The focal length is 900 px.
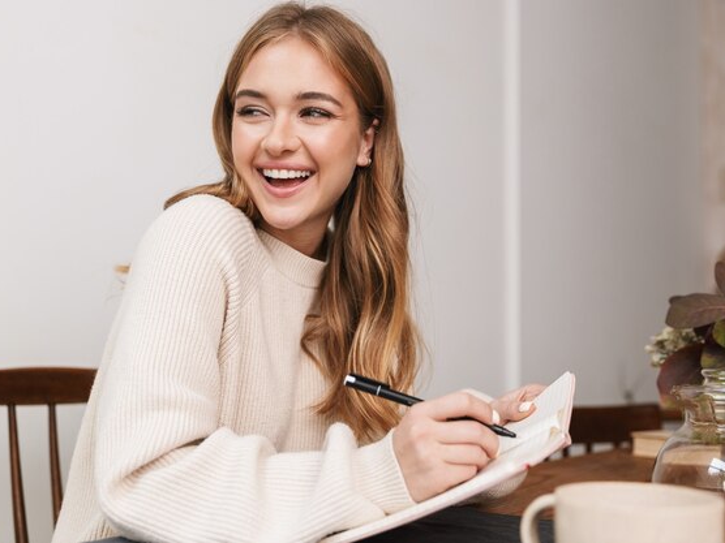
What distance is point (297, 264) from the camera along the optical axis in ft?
4.29

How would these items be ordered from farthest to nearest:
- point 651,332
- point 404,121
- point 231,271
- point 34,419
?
point 651,332, point 404,121, point 34,419, point 231,271

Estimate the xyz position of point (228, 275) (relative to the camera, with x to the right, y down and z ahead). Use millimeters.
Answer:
(-158, 5, 1064)

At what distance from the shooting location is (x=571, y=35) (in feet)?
9.90

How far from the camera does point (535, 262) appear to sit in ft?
9.32

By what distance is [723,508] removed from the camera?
454mm

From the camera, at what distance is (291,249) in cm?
130

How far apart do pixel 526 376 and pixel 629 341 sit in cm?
71

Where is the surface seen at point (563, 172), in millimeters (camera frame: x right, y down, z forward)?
(662, -326, 2972)

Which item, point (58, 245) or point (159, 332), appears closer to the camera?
point (159, 332)

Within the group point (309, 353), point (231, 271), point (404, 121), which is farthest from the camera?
point (404, 121)

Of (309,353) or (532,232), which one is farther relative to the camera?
(532,232)

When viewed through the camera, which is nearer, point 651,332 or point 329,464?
point 329,464

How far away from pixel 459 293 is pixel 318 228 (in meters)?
1.27

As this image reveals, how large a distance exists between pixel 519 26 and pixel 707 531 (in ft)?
8.23

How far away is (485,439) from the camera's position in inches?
31.5

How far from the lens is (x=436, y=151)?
8.27ft

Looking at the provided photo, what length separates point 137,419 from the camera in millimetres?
834

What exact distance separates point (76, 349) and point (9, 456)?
0.93 feet

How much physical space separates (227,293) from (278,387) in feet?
0.67

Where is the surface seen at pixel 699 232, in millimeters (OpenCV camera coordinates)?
(1434, -166, 3855)

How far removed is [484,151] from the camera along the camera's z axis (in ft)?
8.81

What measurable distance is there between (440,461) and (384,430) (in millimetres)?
519
